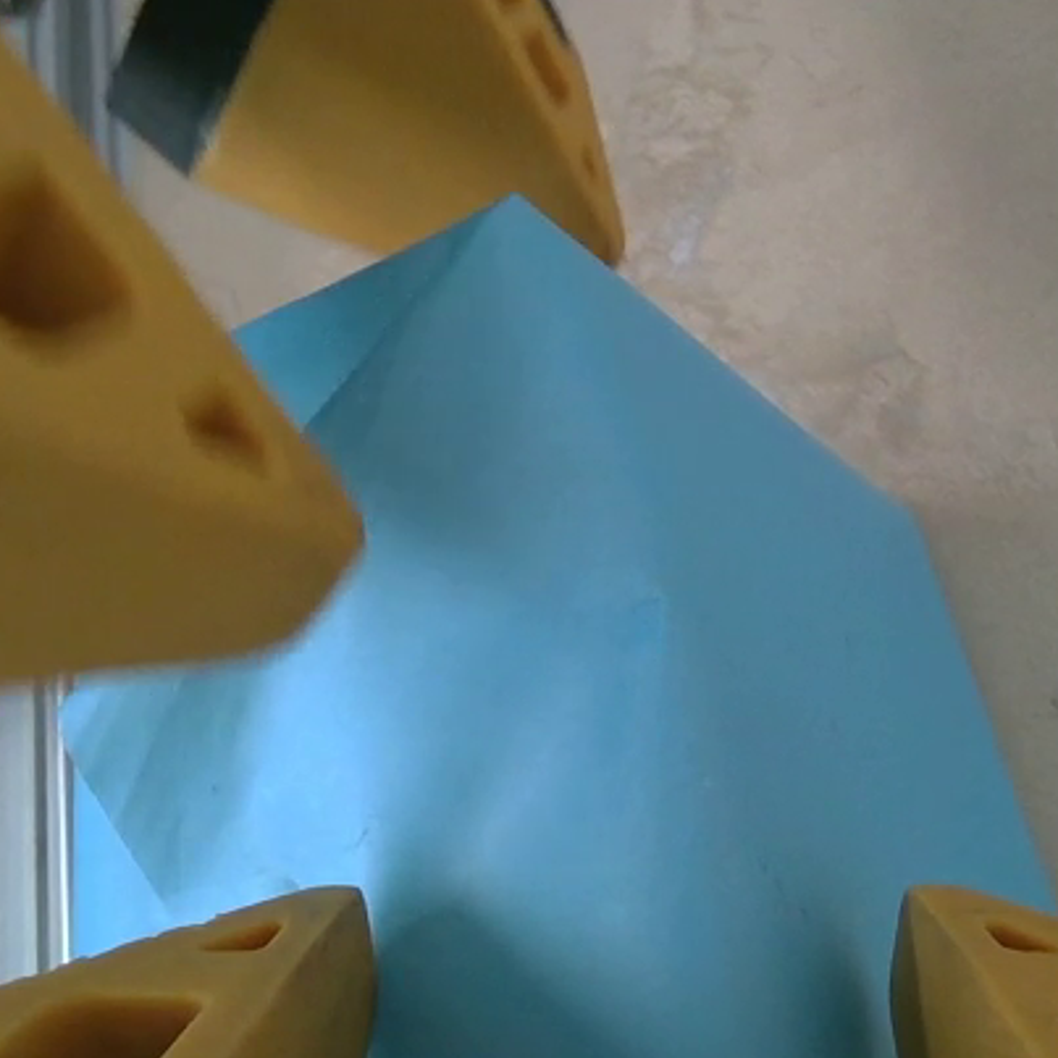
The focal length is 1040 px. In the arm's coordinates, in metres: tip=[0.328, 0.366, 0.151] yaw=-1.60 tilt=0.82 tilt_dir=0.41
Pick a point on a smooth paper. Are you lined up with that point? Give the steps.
Smooth paper: pixel (636, 702)
Going straight down, the gripper lands at: (636, 936)
Offset right in the image ≈ -0.003 m
Offset up in the image ≈ 0.022 m
Image right, in the arm's axes = (cos(yaw), sin(yaw)) = (cos(-1.60), sin(-1.60)) = (-0.029, -1.000)
Image up, in the arm's axes = (-sin(yaw), cos(yaw)) = (1.000, -0.029)
Move = offset right × image right + offset up × image up = -0.003 × (-0.029, -1.000) + 0.022 × (1.000, -0.029) = (0.022, 0.002) m
Goal = tip + move = (0.328, 0.366) + (0.022, 0.002) = (0.350, 0.368) m
Distance to move = √(0.022² + 0.002²) = 0.022 m
Lined up (within 0.02 m)? 0.022 ≥ 0.02, so no
